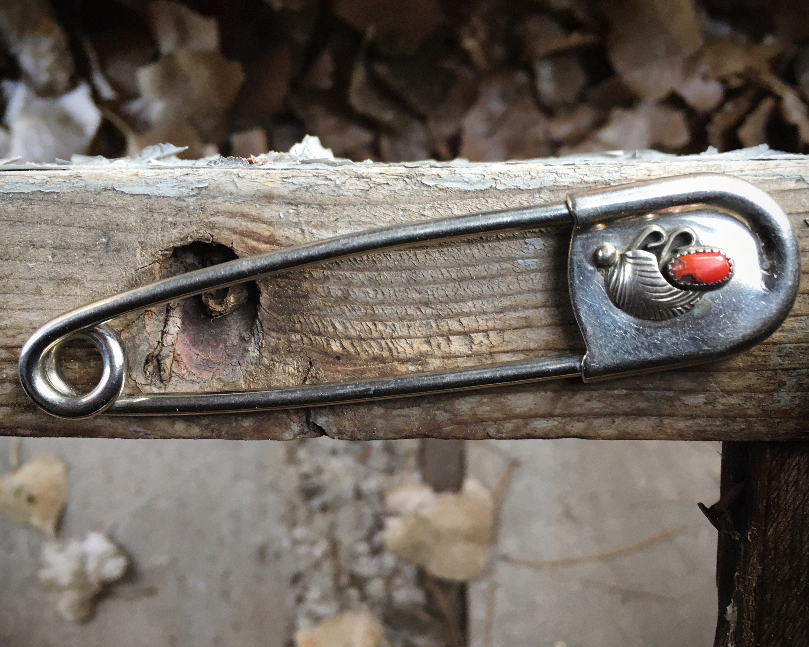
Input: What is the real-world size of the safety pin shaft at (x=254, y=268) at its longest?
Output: ~7.9 cm
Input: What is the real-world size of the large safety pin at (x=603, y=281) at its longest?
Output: ~10.6 cm
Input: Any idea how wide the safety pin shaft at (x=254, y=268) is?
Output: ~2.1 cm
